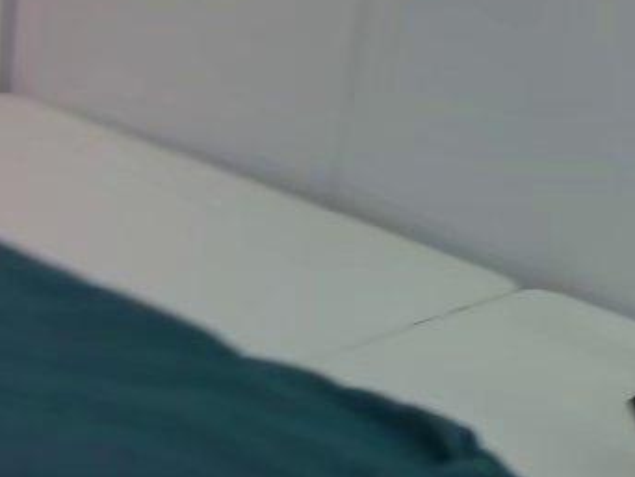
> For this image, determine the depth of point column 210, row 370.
23 inches
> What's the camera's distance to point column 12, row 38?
46 inches
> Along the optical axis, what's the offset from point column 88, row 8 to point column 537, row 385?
-18 inches
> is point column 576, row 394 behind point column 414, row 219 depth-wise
no
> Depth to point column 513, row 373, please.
27 inches
